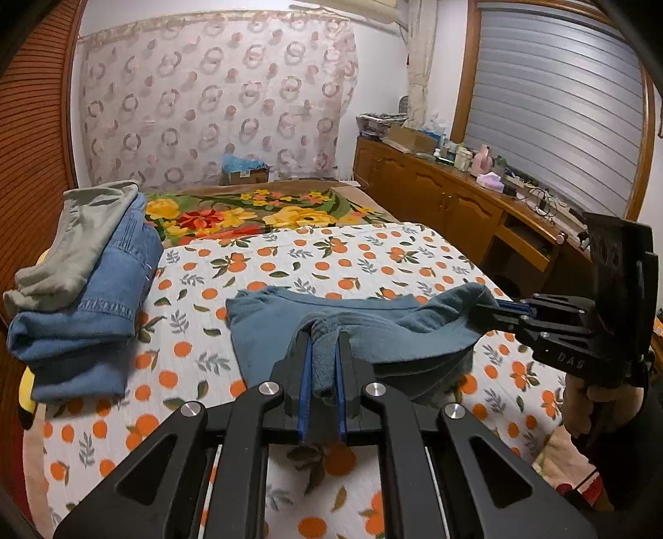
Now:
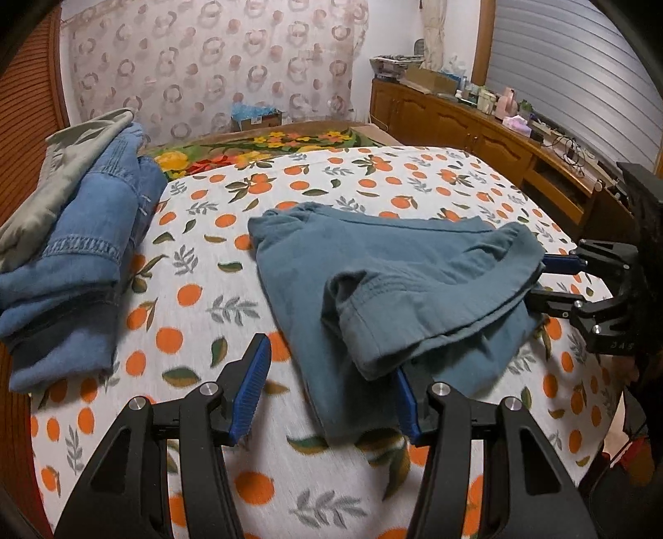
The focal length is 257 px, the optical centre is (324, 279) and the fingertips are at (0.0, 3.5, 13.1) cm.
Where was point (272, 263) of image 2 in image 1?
[240, 333]
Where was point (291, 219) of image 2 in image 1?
[256, 301]
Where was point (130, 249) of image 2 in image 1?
[137, 308]
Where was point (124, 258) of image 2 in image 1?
[135, 316]
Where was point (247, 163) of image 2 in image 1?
[229, 240]
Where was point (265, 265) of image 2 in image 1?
[236, 334]
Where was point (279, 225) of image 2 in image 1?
[247, 305]
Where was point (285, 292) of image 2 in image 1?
[247, 354]
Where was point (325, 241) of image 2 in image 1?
[278, 319]
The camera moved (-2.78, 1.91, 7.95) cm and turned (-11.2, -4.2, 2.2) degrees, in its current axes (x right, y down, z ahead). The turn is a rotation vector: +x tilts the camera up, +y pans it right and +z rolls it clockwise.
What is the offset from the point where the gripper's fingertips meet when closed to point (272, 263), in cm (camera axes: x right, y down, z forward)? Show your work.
In image 1: (240, 333)
Lens distortion: too large to triangulate
Estimated depth ~ 17.1 cm
Right of the camera = (x - centre x) * depth / focal length = (272 - 324) * 17.1 / 257 = -3.5 cm
Down from the camera = (y - centre y) * depth / focal length = (263 - 279) * 17.1 / 257 = -1.1 cm
Offset = (right, down, depth) - fingertips = (-3.5, -1.1, 17.1) - (0.0, 3.5, 13.1) = (-3.5, -4.6, 4.0) cm
Between the fingers? no
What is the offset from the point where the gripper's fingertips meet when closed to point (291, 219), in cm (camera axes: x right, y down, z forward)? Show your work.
In image 1: (256, 301)
Lens distortion: too large to triangulate
Estimated depth ~ 18.9 cm
Right of the camera = (x - centre x) * depth / focal length = (291 - 324) * 18.9 / 257 = -2.4 cm
Down from the camera = (y - centre y) * depth / focal length = (219 - 279) * 18.9 / 257 = -4.4 cm
Offset = (right, down, depth) - fingertips = (-2.4, -4.4, 18.9) - (0.0, 3.5, 13.1) = (-2.4, -7.9, 5.8) cm
Between the fingers? no
